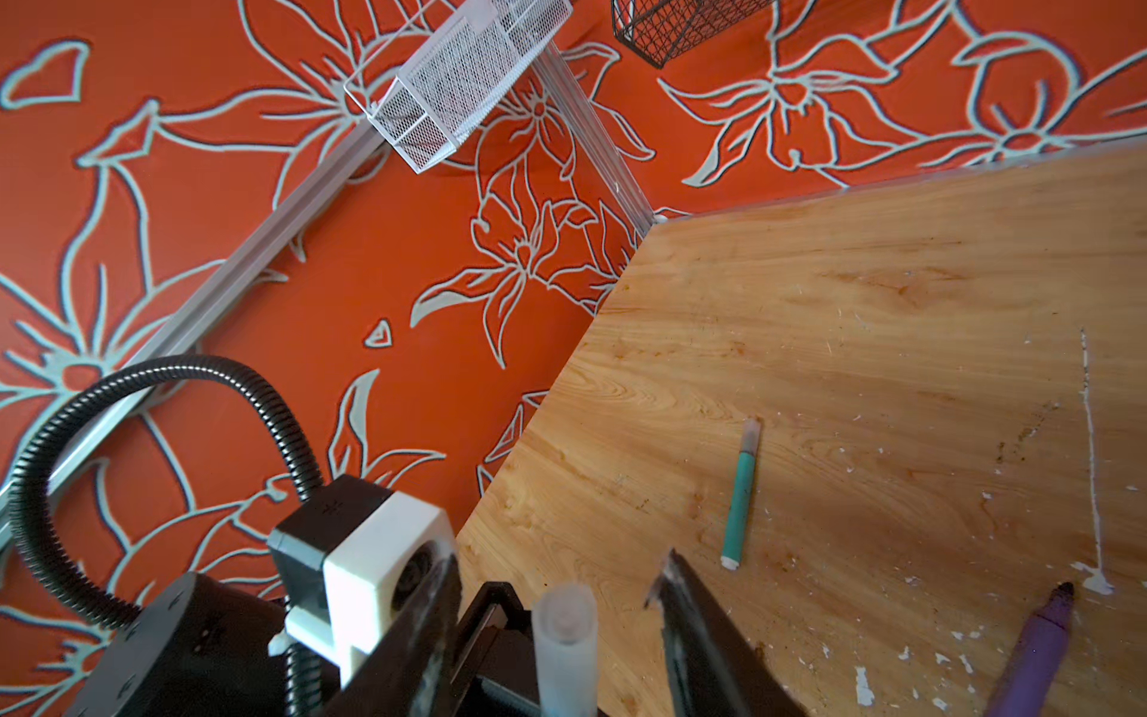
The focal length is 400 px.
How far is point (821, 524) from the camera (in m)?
0.33
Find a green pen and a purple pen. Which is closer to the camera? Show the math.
Green pen: pixel (747, 461), depth: about 38.4 cm
Purple pen: pixel (1025, 685), depth: about 21.5 cm
Comparison: 21.5 < 38.4
Closer to the camera: purple pen
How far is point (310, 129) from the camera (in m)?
0.49
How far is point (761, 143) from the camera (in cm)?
57.0
